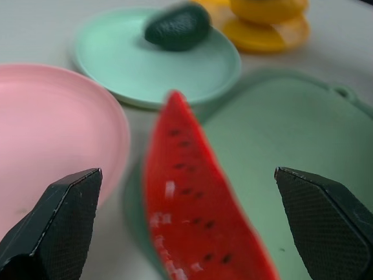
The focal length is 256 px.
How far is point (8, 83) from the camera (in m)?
0.247
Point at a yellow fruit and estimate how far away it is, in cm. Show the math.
Location: (268, 8)
Opposite edges: (232, 11), (303, 11)
Size in pixels = 303 − 232 = 71 px
Physical size ≈ 10.3 cm
Depth = focal length × physical size / size in pixels = 256 × 10.3 / 71 = 37.1 cm
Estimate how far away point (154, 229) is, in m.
0.170
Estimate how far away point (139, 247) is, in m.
0.177
